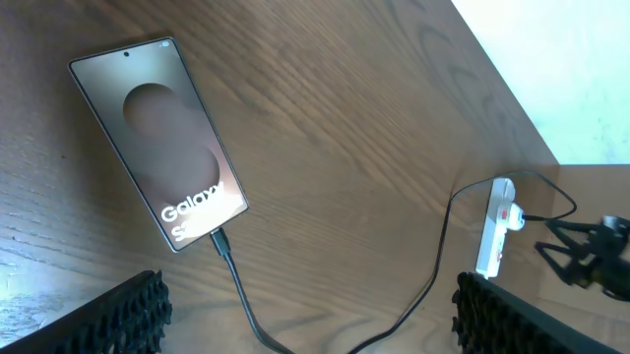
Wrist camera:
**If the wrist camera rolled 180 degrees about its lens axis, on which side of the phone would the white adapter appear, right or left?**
left

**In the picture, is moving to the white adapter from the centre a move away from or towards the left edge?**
away from

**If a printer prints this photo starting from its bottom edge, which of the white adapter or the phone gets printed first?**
the white adapter

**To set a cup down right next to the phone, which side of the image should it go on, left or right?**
left

